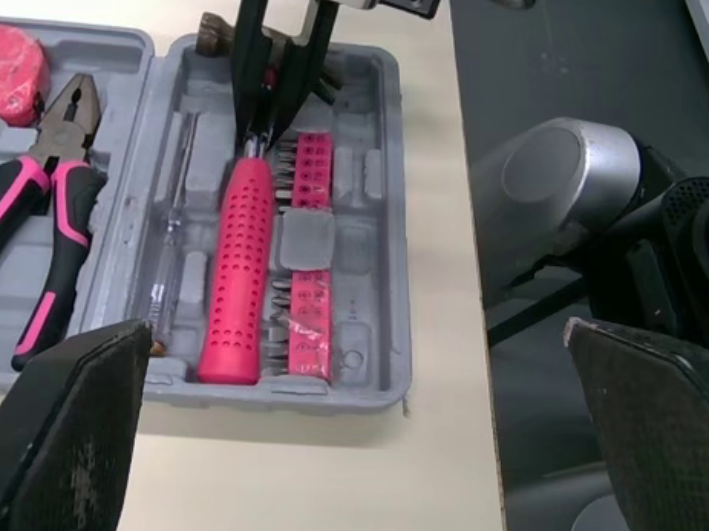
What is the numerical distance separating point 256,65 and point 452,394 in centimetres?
16.2

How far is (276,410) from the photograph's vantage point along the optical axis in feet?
0.77

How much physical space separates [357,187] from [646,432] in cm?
21.2

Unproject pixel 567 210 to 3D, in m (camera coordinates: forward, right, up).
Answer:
(0.392, 0.134, 0.035)

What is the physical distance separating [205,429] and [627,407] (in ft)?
0.58

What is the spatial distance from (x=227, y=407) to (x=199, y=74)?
182 millimetres

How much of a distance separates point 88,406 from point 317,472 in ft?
0.55

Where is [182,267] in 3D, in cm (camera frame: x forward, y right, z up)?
(25.1, -7.3, -0.1)

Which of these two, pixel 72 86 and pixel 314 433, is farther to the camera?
pixel 72 86

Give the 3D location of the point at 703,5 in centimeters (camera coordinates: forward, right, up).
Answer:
(158.9, 87.9, 65.7)

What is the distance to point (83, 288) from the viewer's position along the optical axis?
23.1 cm

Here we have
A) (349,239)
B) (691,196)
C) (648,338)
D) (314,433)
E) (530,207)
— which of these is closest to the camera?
(648,338)

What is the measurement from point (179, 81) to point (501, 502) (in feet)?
0.80

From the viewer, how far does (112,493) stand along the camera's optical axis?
0.08m

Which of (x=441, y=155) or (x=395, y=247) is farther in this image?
(x=441, y=155)

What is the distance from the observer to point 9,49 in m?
0.29

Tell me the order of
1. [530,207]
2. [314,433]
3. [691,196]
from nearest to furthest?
[314,433]
[691,196]
[530,207]

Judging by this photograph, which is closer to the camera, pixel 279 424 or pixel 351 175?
pixel 279 424

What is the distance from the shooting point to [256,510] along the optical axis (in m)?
0.22

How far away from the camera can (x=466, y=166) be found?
1.044 ft

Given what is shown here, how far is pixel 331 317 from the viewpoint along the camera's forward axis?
0.24 metres

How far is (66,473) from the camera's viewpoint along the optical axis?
6.3 centimetres

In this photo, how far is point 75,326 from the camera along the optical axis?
22.2cm
